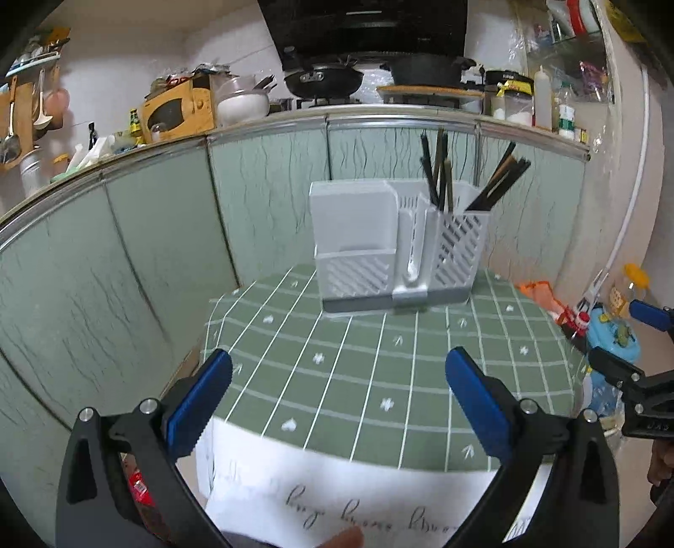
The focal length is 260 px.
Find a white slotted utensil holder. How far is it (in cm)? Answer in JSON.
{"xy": [401, 252], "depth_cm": 33.2}
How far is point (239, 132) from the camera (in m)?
0.722
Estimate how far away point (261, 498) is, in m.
0.175
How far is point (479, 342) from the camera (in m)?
0.322
